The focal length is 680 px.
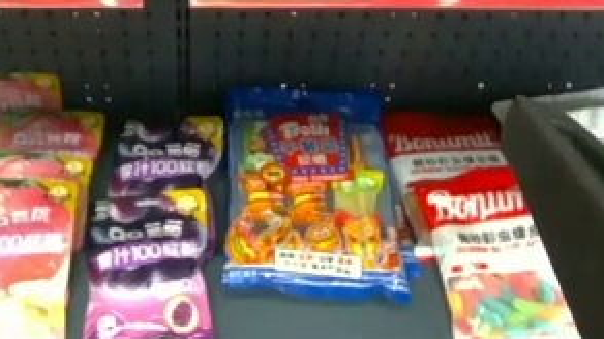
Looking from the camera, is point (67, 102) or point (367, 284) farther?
point (67, 102)

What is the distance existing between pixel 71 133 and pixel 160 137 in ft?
0.305

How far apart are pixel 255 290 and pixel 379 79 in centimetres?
28.3

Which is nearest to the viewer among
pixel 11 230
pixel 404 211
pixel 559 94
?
pixel 11 230

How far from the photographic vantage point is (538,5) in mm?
289

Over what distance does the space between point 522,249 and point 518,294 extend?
0.041 m

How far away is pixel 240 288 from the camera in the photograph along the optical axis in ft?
1.975

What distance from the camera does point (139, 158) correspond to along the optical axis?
67.0 centimetres

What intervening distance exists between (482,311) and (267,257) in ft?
0.633

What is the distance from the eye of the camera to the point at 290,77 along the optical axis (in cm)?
73.4

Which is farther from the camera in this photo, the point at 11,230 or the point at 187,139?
the point at 187,139

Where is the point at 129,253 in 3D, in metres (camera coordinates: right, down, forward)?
(-0.156, 0.077, 0.599)

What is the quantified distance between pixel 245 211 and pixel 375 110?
0.643 ft

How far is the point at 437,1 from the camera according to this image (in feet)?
0.934

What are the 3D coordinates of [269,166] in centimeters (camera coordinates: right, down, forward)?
(-3.2, -0.2, 65.8)

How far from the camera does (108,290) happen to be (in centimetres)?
57.5

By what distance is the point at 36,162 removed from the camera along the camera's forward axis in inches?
24.93

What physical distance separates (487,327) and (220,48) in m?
0.366

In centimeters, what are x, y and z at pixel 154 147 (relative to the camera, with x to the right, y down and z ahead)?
(-15.2, -2.1, 68.0)

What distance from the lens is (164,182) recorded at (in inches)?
25.71

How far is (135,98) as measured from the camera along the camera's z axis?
72.7cm

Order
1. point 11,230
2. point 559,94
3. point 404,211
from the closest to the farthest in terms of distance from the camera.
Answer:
1. point 11,230
2. point 404,211
3. point 559,94
